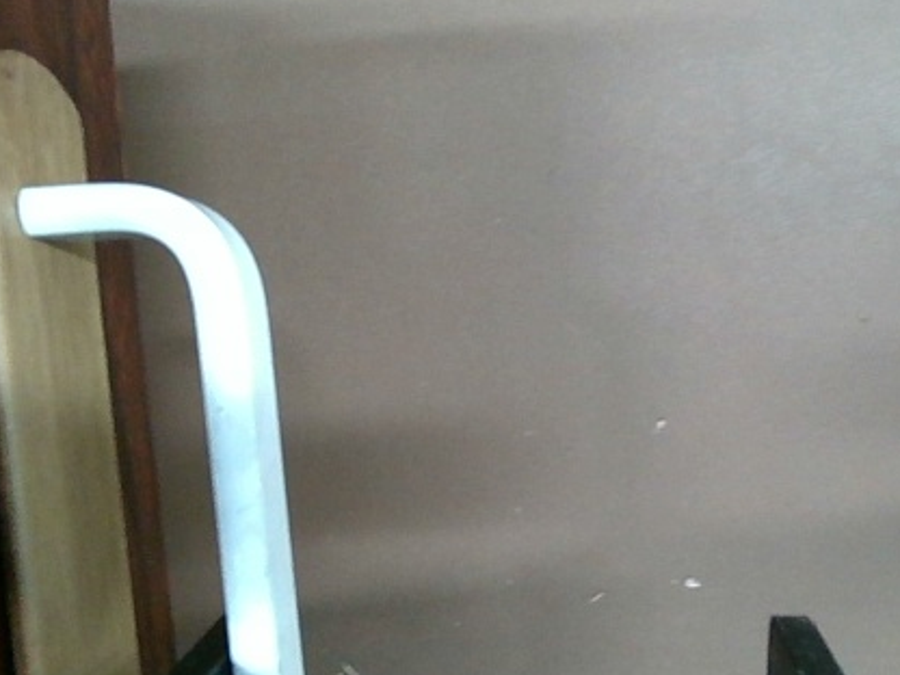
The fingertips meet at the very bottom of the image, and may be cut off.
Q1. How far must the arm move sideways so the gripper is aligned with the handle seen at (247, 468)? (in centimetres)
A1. 3.7 cm left

